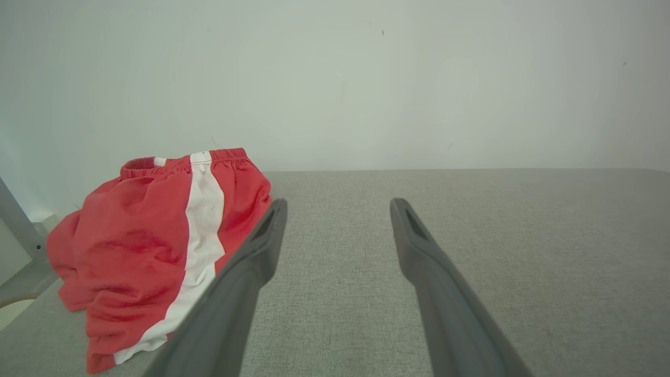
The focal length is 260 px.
Question: How far into the scene is the point at (112, 140), counting from the camera? Reply in plain English.
Answer: 24.6 inches, roughly.

Question: Compute the norm of the vector from the point at (587, 182) to the garment at (147, 252). Reply in plain English.
Answer: It's about 25.0 inches.

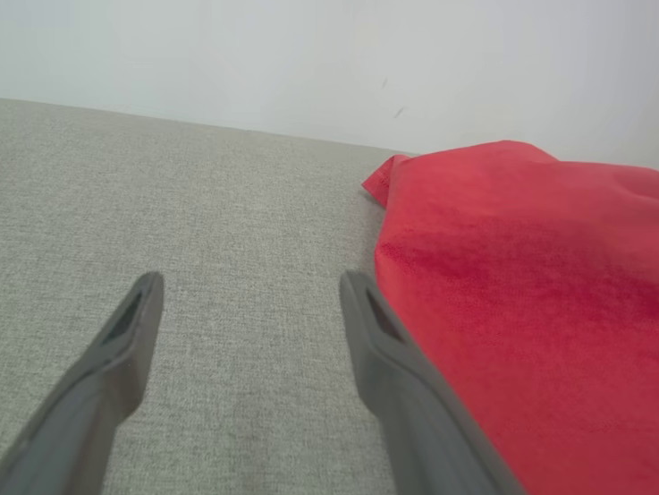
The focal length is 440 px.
Question: How far into the scene is the point at (271, 35), counting from the camera? Reply in plain English.
Answer: 21.8 inches, roughly.

Question: Compute the norm of the vector from the point at (71, 440) to the point at (266, 228). Reply in plain English.
Answer: It's about 8.6 inches.

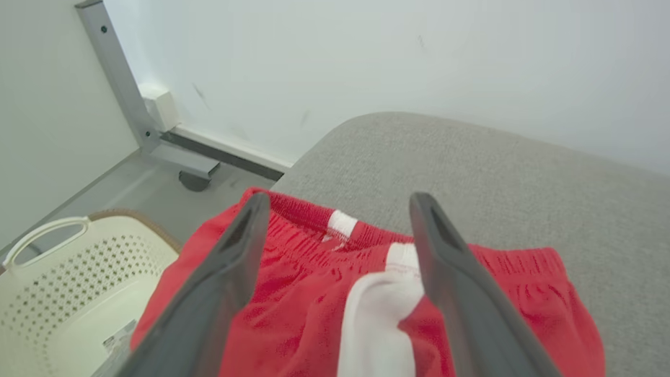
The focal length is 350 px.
Question: How far into the scene is the plain white wall at (450, 27), counting from the camera? Reply in plain English.
Answer: 17.0 inches, roughly.

Question: Compute the norm of the vector from the point at (515, 76) to the plain white wall at (450, 27). Reply in plain English.
Answer: It's about 4.0 inches.

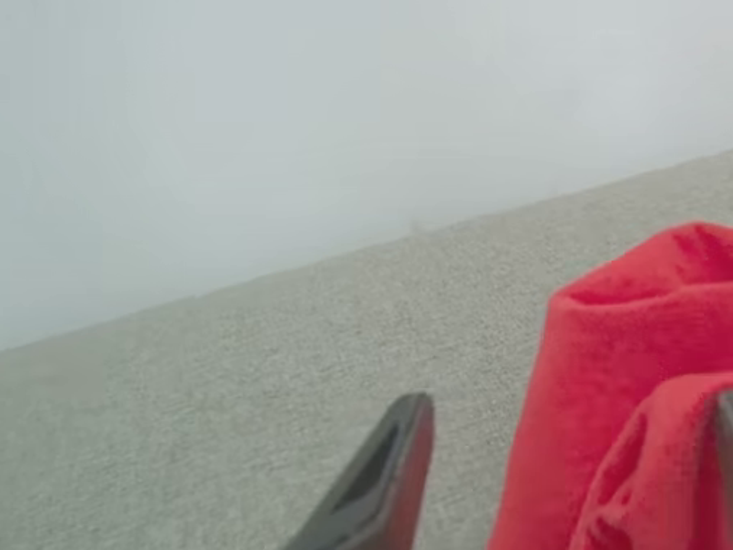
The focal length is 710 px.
Question: How far into the scene is the point at (654, 355), counting from the camera? Reply in plain English.
Answer: 5.0 inches, roughly.

Question: Compute the norm of the vector from the point at (654, 355) to the point at (67, 366). Reply in plain English.
Answer: It's about 9.3 inches.

